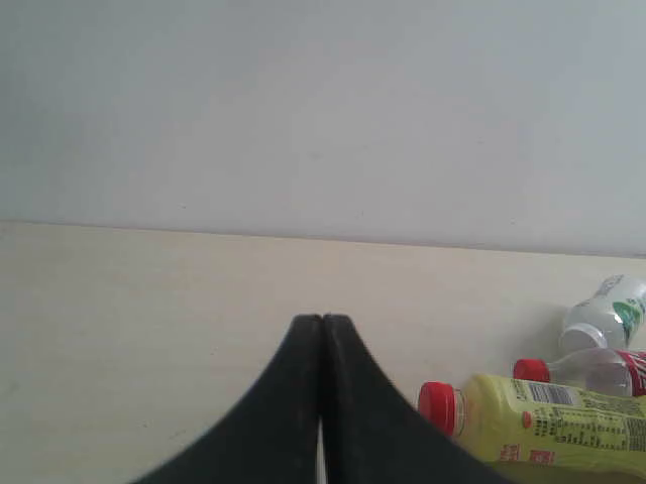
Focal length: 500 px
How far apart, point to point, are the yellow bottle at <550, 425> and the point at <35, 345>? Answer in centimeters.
Roughly 42 cm.
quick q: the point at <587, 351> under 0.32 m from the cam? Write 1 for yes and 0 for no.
0
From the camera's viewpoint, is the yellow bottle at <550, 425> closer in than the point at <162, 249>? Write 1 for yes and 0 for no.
1
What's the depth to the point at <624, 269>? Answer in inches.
Roughly 29 in.
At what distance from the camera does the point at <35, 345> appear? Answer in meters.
Roughly 0.44 m.
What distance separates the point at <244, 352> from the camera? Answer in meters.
Roughly 0.46 m.
